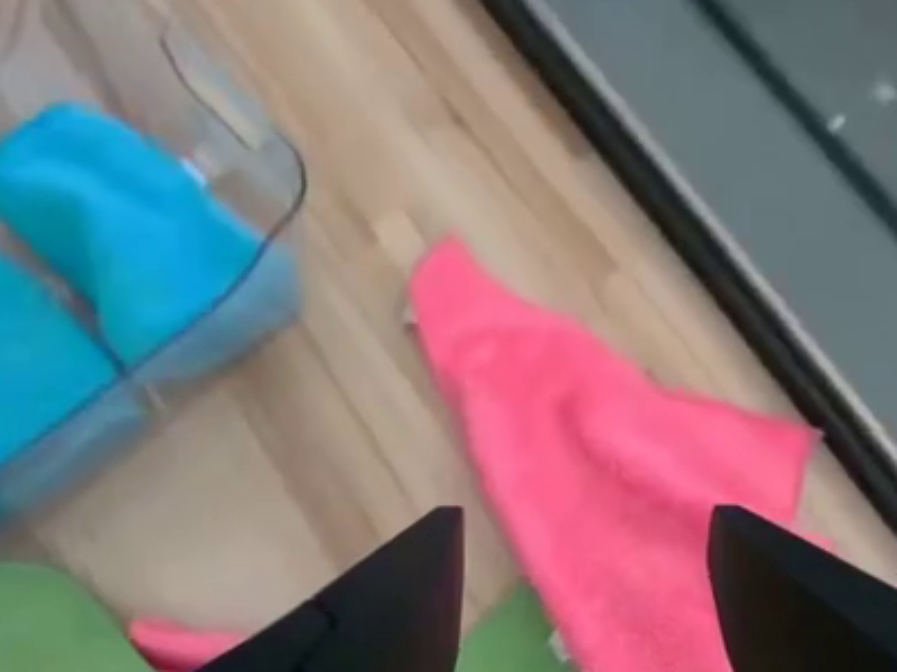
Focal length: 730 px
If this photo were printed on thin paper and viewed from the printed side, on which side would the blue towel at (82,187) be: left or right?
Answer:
left
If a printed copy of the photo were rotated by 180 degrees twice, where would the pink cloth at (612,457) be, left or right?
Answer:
right
